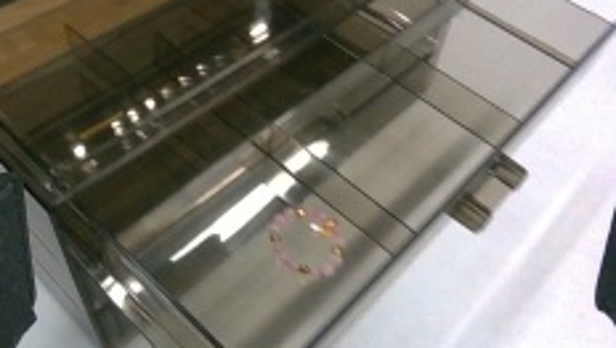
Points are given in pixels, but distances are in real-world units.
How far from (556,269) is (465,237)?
44 millimetres

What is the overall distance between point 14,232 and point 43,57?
23.0 cm

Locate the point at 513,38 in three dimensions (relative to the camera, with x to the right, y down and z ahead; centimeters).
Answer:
(9.7, -6.4, 28.2)

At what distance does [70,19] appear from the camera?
27.8cm

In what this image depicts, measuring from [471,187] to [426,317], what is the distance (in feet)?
0.30

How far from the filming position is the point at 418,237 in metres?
0.17

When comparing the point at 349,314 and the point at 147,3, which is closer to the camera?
the point at 349,314

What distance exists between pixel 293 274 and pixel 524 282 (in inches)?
4.39

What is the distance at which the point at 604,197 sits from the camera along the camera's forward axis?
0.32m

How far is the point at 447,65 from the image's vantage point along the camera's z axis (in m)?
0.32

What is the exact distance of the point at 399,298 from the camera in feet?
0.87

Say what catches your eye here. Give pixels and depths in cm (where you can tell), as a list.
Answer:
- small bead bracelet [306, 243]
- small handle [487, 187]: 20.4 cm

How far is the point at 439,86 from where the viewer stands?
328 millimetres

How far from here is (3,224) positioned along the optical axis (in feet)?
0.25

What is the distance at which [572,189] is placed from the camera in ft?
1.05

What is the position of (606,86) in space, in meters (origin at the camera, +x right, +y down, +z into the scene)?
(0.188, -0.055, 0.379)

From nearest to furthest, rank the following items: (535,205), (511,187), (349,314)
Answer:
1. (349,314)
2. (511,187)
3. (535,205)

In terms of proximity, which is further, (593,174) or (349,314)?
(593,174)
